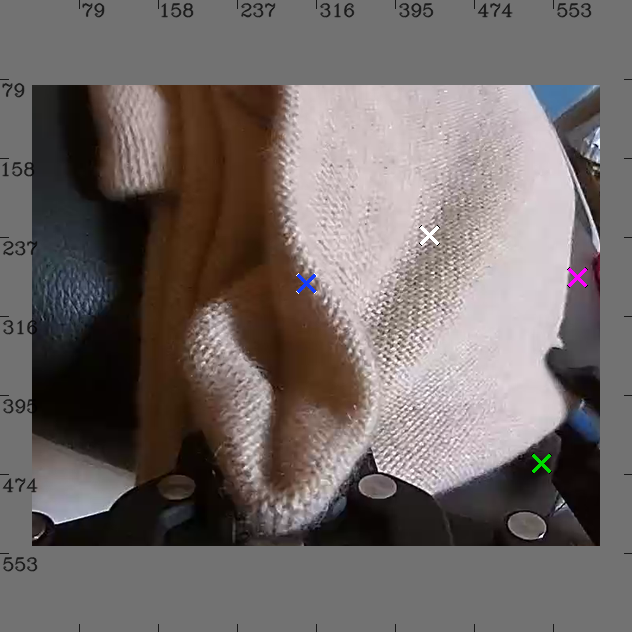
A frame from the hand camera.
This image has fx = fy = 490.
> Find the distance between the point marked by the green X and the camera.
roughly 27.2 cm
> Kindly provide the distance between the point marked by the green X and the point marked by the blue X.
roughly 25.1 cm
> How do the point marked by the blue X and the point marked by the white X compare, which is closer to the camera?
the point marked by the blue X
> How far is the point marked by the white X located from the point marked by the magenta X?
roughly 52.3 cm
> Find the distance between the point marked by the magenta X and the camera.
roughly 55.6 cm
